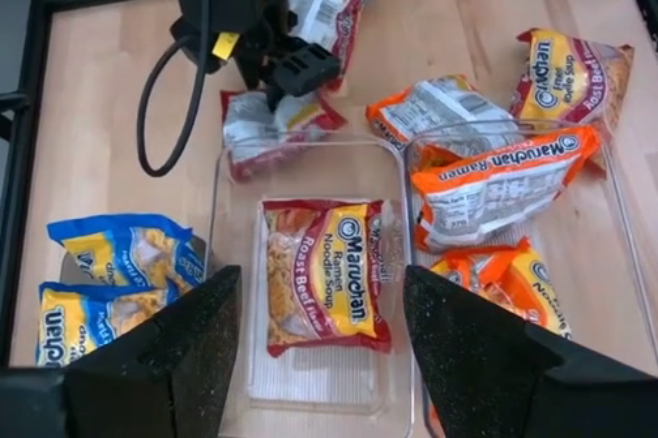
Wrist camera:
Input: A vertical line starts at the photo's centre and slides sideways. To reach a side edge without ever crossing the blue packet at (131, 249), which way should it slide, left or right?
Output: right
Input: Where would you grab the blue packet at (131, 249), its left or right side, to pull it in toward the middle of the image?
Output: right
